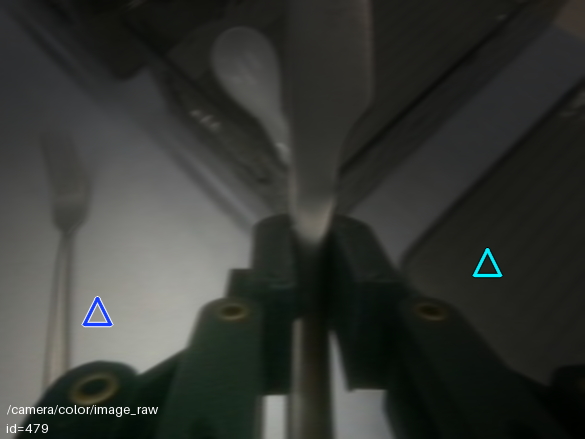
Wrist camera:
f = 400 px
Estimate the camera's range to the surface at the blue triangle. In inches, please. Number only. 9
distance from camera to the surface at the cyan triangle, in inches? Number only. 9
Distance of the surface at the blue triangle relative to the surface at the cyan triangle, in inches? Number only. 9
